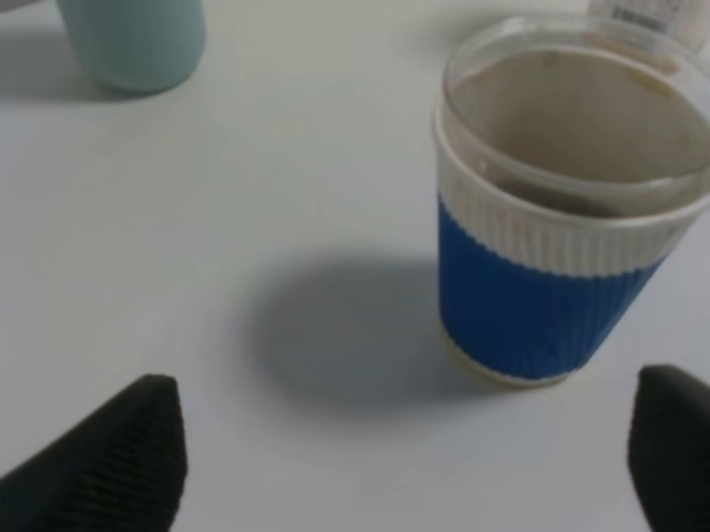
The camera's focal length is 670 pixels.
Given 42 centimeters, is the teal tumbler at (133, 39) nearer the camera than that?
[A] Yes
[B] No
A
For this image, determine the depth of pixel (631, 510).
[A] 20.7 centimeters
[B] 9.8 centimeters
A
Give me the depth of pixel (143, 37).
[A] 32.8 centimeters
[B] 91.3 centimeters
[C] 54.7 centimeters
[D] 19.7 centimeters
A
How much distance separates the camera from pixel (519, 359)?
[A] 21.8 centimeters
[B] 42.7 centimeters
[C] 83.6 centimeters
A
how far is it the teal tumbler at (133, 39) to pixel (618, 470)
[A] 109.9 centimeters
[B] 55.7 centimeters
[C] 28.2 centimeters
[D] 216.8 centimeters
C
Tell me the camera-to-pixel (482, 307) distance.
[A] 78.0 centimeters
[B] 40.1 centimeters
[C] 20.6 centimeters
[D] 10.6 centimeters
C
